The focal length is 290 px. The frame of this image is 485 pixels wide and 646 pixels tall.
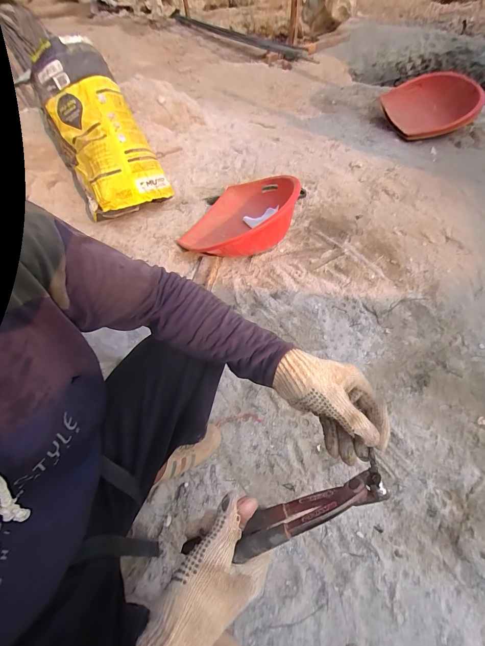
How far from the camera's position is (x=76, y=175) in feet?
4.096

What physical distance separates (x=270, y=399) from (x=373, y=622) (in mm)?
442

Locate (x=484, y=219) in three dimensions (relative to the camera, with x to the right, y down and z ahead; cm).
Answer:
(96.3, -41.1, 114.4)

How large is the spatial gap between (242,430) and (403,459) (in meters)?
0.375

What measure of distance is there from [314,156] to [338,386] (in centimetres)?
154.8

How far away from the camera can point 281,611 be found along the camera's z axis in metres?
0.519

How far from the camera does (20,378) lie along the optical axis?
0.827ft

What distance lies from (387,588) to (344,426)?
47.3cm

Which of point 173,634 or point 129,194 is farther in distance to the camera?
point 129,194

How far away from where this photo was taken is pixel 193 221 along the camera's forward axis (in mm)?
1263

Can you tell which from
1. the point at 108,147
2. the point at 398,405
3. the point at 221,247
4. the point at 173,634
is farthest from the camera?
the point at 108,147

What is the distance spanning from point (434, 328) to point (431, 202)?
657 millimetres

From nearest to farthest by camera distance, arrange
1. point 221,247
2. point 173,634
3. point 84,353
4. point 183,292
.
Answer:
1. point 173,634
2. point 84,353
3. point 183,292
4. point 221,247

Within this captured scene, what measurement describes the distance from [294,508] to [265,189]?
116.3cm

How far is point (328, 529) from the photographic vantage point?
1.908 ft

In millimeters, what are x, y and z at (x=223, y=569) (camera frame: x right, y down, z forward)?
(-17, 214, 250)

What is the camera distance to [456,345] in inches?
32.86

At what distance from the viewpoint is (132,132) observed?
118.9cm

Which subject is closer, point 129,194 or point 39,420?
point 39,420

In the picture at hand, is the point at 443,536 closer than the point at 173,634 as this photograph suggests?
No

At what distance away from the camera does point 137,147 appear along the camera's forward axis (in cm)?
120.2

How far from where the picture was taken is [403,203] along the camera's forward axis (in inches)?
47.26

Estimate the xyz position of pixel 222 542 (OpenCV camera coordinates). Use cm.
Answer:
(-1.8, 19.9, 26.2)
